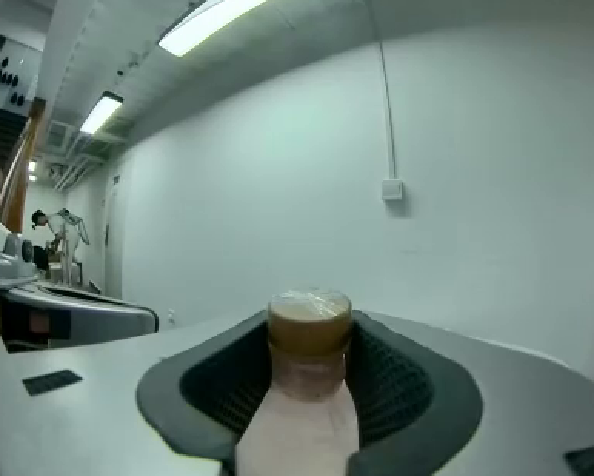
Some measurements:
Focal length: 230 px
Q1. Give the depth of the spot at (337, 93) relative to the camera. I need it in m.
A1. The range from the camera to the spot at (337, 93) is 1.114 m.

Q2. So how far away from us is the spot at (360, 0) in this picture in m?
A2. Measured from the camera, the spot at (360, 0) is 0.979 m away.

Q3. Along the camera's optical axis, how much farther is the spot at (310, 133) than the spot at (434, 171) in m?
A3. The spot at (310, 133) sits deeper in the scene than the spot at (434, 171), by 0.342 m.

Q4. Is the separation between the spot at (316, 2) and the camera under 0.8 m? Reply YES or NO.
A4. NO

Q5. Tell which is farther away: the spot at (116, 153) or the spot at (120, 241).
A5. Of the spot at (116, 153) and the spot at (120, 241), the one sitting further away is the spot at (116, 153).

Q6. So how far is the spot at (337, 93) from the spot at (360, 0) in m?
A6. The spot at (337, 93) and the spot at (360, 0) are 0.711 m apart.

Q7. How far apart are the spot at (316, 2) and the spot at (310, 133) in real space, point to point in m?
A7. The distance of the spot at (316, 2) from the spot at (310, 133) is about 0.960 m.

